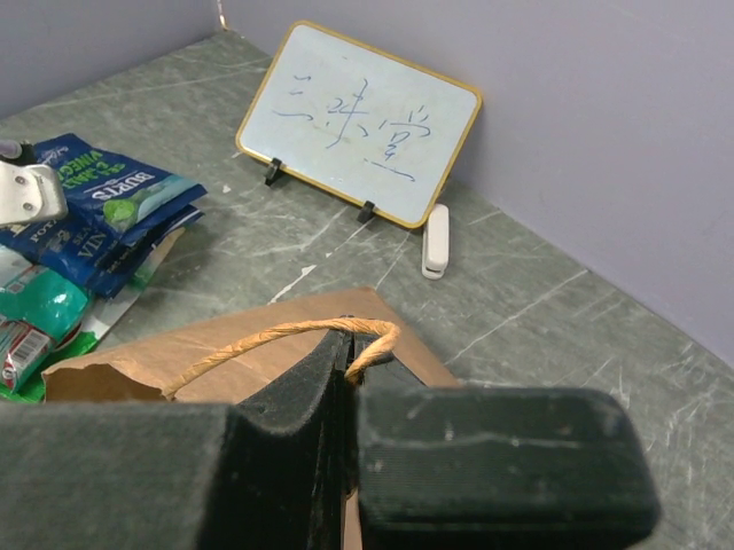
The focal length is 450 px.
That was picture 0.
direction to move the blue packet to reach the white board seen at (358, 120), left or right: right
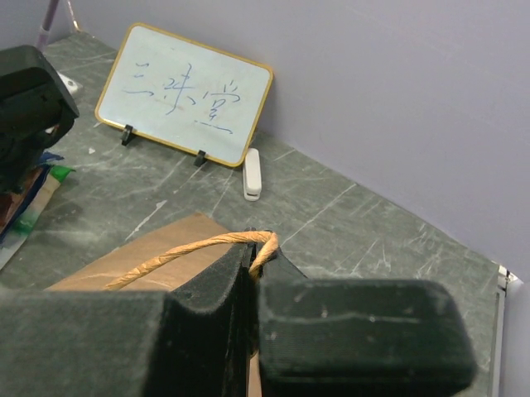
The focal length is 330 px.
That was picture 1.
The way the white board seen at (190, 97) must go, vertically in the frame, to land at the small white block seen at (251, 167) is down.
